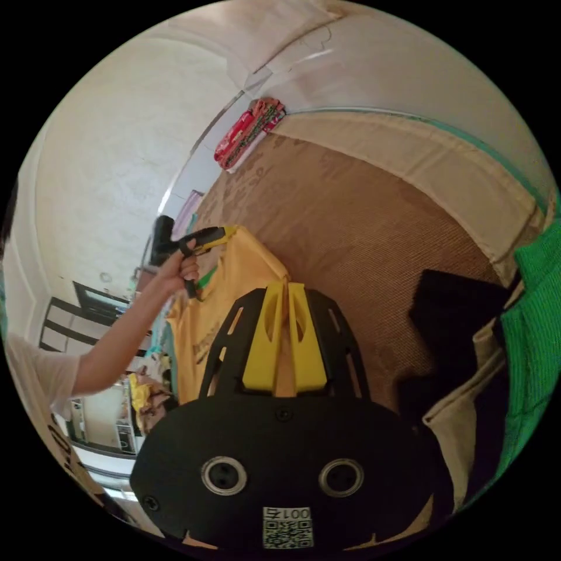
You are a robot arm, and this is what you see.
[request] Which one is less deep in the scene, the point at [350, 166] or the point at [209, 149]? Answer in a sentence.
[reply] Looking at the point at [350, 166] and the point at [209, 149], what sits nearer the lens is the point at [350, 166].
[request] Which one is less deep in the scene, the point at [416, 349] or the point at [367, 269]? Answer in a sentence.
[reply] Looking at the point at [416, 349] and the point at [367, 269], what sits nearer the lens is the point at [416, 349].
[request] Which one is less deep in the scene, the point at [248, 222] or the point at [330, 235]? Answer in a sentence.
[reply] Looking at the point at [248, 222] and the point at [330, 235], what sits nearer the lens is the point at [330, 235].
[request] What's the distance from my viewpoint to the point at [414, 235]? Answer in a sentence.
[reply] The distance from the camera to the point at [414, 235] comes out to 15.3 centimeters.
[request] How distant is the point at [330, 235] from the point at [367, 269]? Answer in a sentence.
[reply] The distance separating the point at [367, 269] and the point at [330, 235] is roughly 8.5 centimeters.
[request] What is the Euclidean distance between the point at [350, 166] and the point at [416, 349]? Answer in a sentence.
[reply] The straight-line distance between the point at [350, 166] and the point at [416, 349] is 31.6 centimeters.
[request] How far from the point at [414, 235] is the point at [209, 149]? Answer in a sentence.
[reply] Between the point at [209, 149] and the point at [414, 235], the distance is 172.9 centimeters.
